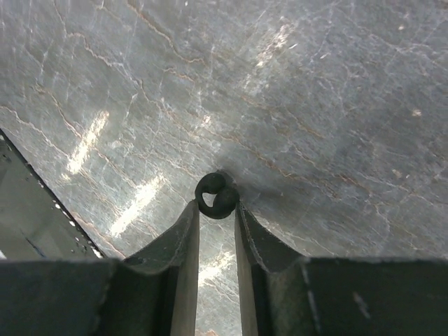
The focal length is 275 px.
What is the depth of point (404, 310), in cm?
3.0
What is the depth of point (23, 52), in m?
0.19
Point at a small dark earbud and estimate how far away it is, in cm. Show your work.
Pixel: (223, 183)
Opposite edges: (205, 175), (226, 217)
Size in pixels = √((226 - 205)² + (217 - 175)²) = 47 px
Real size ≈ 2.6 cm
Distance from the camera = focal length × real size / size in pixels = 275 × 2.6 / 47 = 15.2 cm
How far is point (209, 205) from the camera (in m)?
0.16
